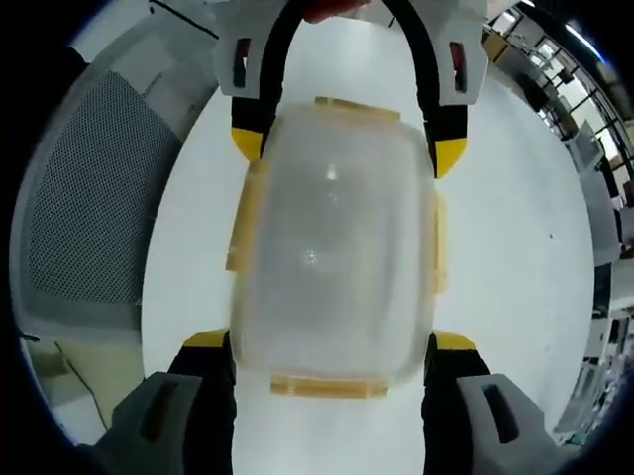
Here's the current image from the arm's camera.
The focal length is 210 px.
Between the surface at (466, 138) and the surface at (475, 255), the more distant from the lens is the surface at (475, 255).
Weighing the surface at (499, 171) against the surface at (157, 284) for camera distance, the nearer is the surface at (157, 284).
The surface at (229, 126) is at a depth of 7.5 in.
Along the camera's viewing axis, the surface at (223, 235) is 6.6 in out.
The camera sees the surface at (174, 354) at a depth of 5.6 in.
The 3D distance between the surface at (499, 171) and the surface at (174, 354) comes to 18.3 in.
The surface at (475, 255) and the surface at (229, 126) are 12.1 in apart.
